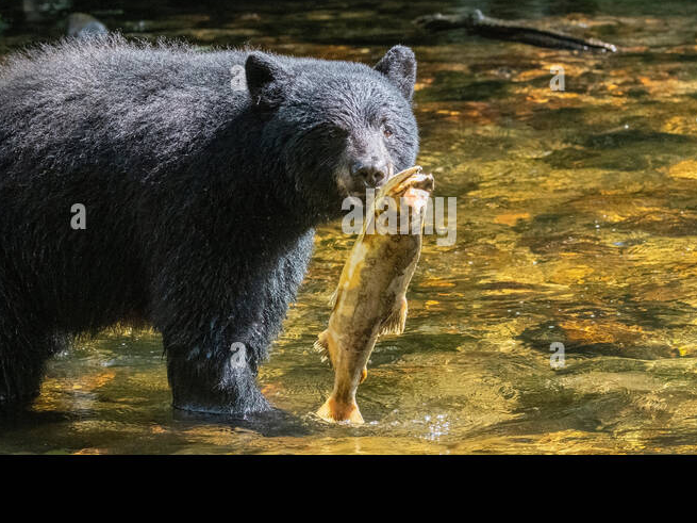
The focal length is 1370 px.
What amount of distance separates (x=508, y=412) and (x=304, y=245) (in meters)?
1.29

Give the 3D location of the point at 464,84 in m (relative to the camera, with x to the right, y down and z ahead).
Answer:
(1.29, -1.97, 15.21)

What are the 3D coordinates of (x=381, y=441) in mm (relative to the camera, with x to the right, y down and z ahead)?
(146, 793, 6019)

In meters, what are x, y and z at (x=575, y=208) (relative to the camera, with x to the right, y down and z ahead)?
(1.75, -0.41, 10.51)

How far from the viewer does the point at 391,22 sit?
19.9 meters

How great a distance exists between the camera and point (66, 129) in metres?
6.42

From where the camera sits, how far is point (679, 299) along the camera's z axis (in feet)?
27.1

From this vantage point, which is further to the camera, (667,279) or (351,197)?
(667,279)

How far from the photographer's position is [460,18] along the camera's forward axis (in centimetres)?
1889

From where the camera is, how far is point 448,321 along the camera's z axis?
8.10m

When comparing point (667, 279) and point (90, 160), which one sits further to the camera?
point (667, 279)

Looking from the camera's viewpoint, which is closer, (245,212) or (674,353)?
(245,212)

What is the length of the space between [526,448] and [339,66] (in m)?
1.94

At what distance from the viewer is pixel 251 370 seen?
6492 mm

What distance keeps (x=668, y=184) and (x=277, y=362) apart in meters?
4.78

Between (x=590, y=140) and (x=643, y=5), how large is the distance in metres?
8.79

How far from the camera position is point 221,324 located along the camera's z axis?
20.6 ft

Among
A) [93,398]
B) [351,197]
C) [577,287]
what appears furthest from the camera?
[577,287]

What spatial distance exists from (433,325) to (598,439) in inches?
87.7

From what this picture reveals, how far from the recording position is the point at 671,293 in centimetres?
840

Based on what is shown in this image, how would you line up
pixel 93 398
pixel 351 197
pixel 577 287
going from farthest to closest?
1. pixel 577 287
2. pixel 93 398
3. pixel 351 197

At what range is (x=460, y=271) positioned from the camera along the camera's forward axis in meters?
9.13

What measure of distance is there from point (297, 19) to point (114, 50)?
13.9 meters
